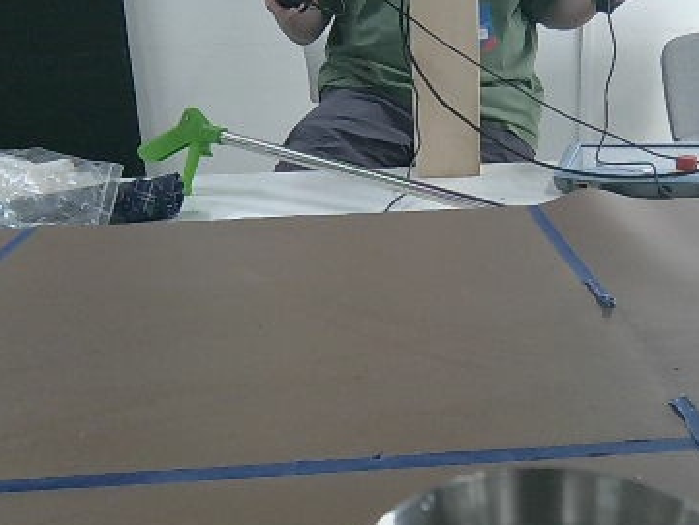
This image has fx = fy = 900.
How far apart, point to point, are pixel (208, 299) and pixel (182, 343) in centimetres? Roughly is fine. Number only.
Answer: 7
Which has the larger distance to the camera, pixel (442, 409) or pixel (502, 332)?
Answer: pixel (502, 332)
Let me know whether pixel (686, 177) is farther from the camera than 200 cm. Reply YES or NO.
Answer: NO.
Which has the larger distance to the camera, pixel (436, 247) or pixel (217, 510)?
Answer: pixel (436, 247)
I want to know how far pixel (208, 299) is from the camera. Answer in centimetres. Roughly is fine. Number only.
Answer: 56
